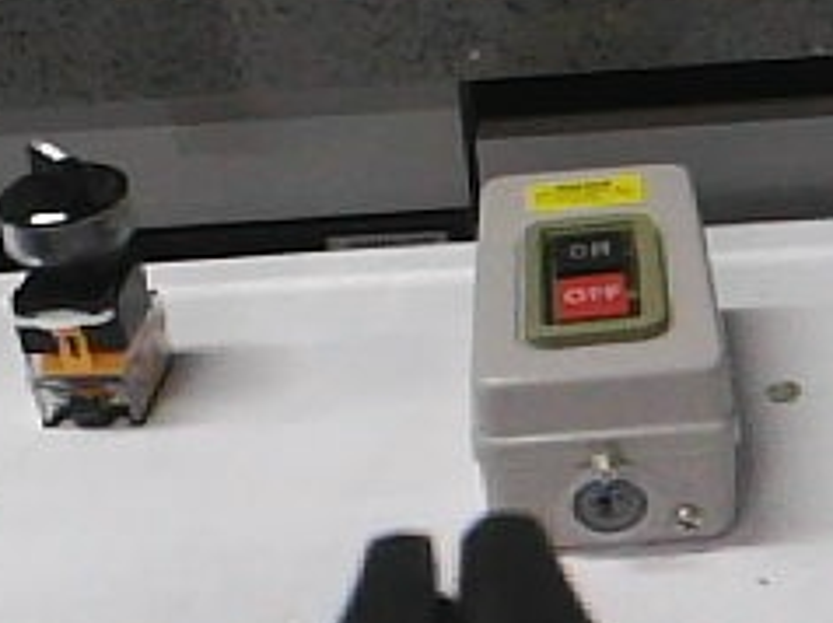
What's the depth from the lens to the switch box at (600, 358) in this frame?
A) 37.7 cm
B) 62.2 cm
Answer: A
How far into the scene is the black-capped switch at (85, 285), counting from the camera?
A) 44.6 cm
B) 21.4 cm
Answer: A
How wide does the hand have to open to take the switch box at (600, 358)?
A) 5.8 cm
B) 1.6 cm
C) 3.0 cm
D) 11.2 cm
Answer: A
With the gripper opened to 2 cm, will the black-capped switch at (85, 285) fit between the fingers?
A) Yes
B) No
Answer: B
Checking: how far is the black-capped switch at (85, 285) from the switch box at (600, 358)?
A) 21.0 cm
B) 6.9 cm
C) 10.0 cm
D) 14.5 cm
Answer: D
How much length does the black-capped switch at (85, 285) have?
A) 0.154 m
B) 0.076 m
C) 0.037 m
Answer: B
